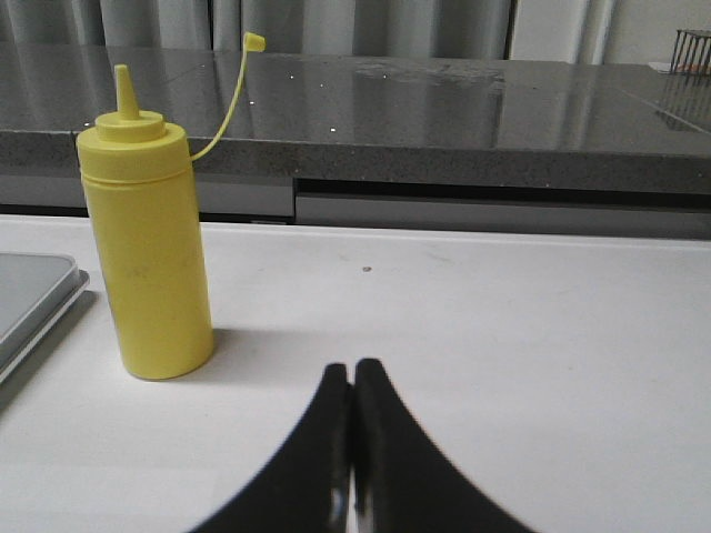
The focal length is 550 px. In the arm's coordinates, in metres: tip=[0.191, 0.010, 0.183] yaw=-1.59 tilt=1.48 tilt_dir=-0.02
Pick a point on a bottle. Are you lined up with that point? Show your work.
Bottle: at (134, 156)
Going straight down, the gripper lands: below the picture
Gap right in the picture ≈ -0.123 m
Gap up in the picture ≈ 0.204 m
Picture right, in the arm's axes = (cos(yaw), sin(yaw)) = (cos(-1.59), sin(-1.59)) = (-0.019, -1.000)
Picture up, in the arm's axes = (-sin(yaw), cos(yaw)) = (1.000, -0.019)
Move = gap right * picture right + gap up * picture up = -0.123 * (-0.019, -1.000) + 0.204 * (1.000, -0.019) = (0.206, 0.119) m
Target = tip + move = (0.191, 0.010) + (0.206, 0.119) = (0.397, 0.129) m
Length of the move = sqrt(0.206^2 + 0.119^2) = 0.238 m
Lined up (within 0.02 m)? 0.238 >= 0.02, so no
